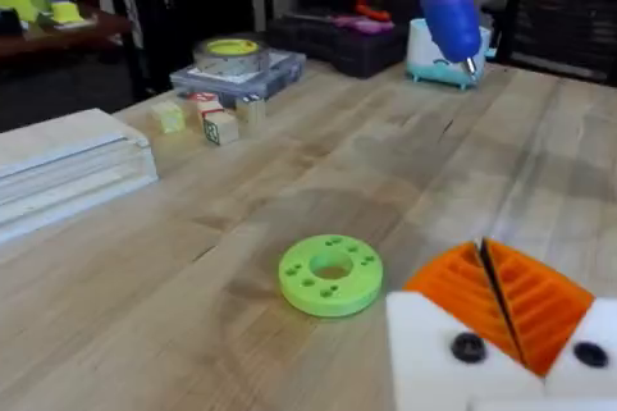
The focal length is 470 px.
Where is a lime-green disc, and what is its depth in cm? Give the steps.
Position in the image: (329, 270)
Edge pixels: (279, 276), (382, 276)
Apparent span = 382 - 279 = 103 px
Physical span ≈ 8.5 cm
Distance from the camera = focal length × physical span / apparent span = 470 × 8.5 / 103 = 38.8 cm
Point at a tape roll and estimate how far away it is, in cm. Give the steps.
Position in the image: (231, 56)
Edge pixels: (195, 56), (268, 56)
Apparent span = 268 - 195 = 73 px
Physical span ≈ 10.7 cm
Distance from the camera = focal length × physical span / apparent span = 470 × 10.7 / 73 = 68.9 cm
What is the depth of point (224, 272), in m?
0.410
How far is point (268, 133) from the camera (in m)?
0.629
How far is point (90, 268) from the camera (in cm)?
40.5
